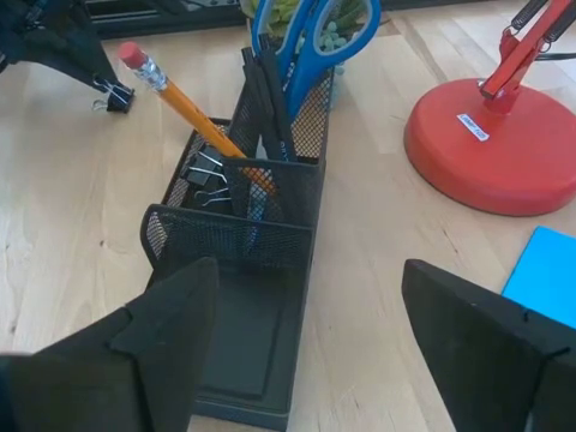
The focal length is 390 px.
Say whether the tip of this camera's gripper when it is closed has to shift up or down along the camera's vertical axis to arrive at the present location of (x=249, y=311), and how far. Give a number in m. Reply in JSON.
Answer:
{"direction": "down", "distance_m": 0.044}

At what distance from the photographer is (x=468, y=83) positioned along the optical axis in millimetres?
368

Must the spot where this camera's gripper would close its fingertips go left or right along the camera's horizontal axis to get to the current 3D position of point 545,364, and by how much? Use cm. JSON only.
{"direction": "right", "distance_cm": 3.0}

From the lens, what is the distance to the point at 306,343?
245 mm

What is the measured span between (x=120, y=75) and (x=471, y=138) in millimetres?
356

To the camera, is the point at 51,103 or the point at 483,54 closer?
the point at 51,103

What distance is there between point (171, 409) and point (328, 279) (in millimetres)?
204

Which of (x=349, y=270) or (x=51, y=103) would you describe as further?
(x=51, y=103)

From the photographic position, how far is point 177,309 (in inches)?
2.97

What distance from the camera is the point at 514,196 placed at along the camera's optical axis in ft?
0.97

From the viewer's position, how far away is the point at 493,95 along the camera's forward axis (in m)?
0.31

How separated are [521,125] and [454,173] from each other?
8.5 centimetres

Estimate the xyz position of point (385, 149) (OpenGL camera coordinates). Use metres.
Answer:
(0.087, 0.060, -0.351)

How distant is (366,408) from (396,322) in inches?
2.27

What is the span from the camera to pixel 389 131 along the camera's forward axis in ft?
1.20

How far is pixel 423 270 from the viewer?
0.310 feet

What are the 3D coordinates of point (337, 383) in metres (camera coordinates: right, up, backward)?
(0.029, -0.099, -0.230)

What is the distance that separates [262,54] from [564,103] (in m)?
0.33

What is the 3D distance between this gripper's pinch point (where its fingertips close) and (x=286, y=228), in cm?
12.5

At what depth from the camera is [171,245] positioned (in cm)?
26.9

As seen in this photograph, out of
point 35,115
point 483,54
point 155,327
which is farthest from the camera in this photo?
point 483,54

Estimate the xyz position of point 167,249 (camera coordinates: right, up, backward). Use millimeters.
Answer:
(-85, -23, -271)

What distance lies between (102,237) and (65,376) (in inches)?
10.68

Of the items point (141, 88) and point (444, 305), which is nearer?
point (444, 305)

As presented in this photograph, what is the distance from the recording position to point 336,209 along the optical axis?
12.18 inches

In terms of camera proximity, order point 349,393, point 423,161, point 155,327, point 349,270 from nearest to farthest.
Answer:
1. point 155,327
2. point 349,393
3. point 349,270
4. point 423,161

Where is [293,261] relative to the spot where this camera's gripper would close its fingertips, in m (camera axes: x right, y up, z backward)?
(-0.004, -0.011, -0.146)
